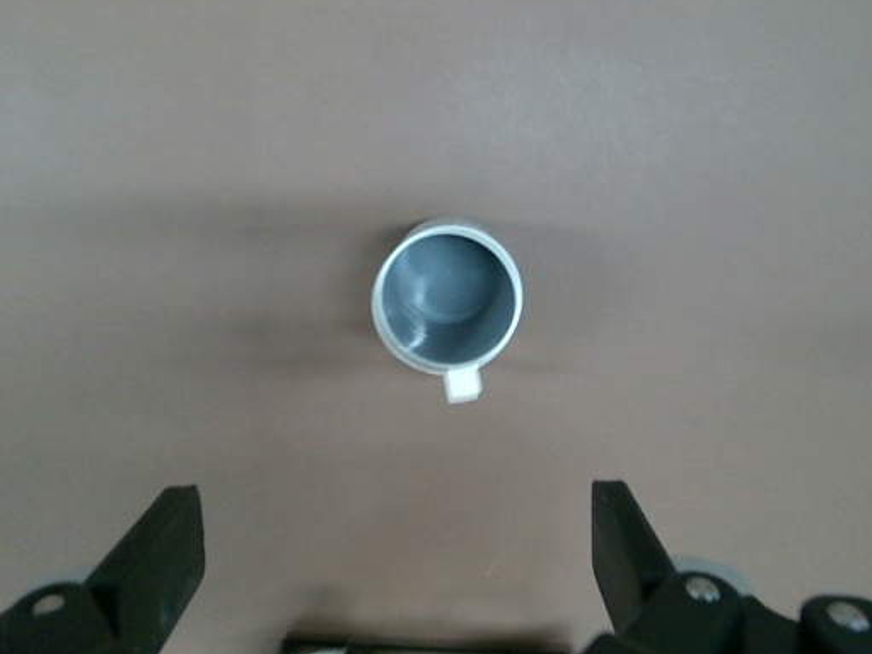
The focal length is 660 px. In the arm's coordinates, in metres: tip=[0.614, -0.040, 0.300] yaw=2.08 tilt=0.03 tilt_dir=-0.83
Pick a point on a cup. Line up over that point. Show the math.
Cup: at (449, 289)
Spot straight below the gripper: (435, 288)
Offset right in the image: about 0.010 m
Offset up in the image: about -0.001 m
Image right, in the arm's axes = (cos(yaw), sin(yaw)) = (cos(2.08), sin(2.08)) = (-0.487, 0.873)
Image up, in the arm's axes = (-sin(yaw), cos(yaw)) = (-0.873, -0.487)
Move = offset right * image right + offset up * image up = 0.010 * (-0.487, 0.873) + (-0.001) * (-0.873, -0.487) = (-0.004, 0.009) m
Goal = tip + move = (0.614, -0.040) + (-0.004, 0.009) = (0.610, -0.031) m
Length of the move = sqrt((-0.004)^2 + 0.009^2) = 0.010 m
Already lined up (within 0.02 m)? 0.010 < 0.02, so yes
